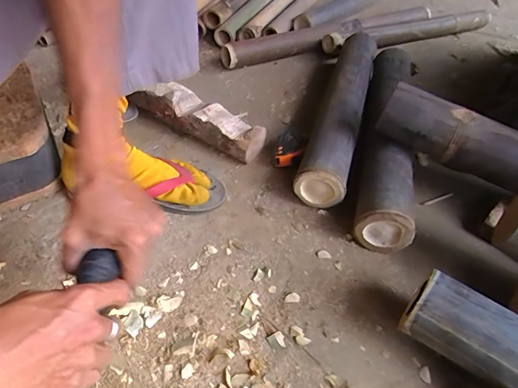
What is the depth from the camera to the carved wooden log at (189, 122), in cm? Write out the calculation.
Edges: (135, 92), (258, 154)
True span parallel to the image plane: about 25.3 cm
Span in pixels = sqrt((258 - 135)^2 + (154 - 92)^2) = 138 px
Focal length: about 380 px
Depth = focal length * true span / span in pixels = 380 * 25.3 / 138 = 69.7 cm
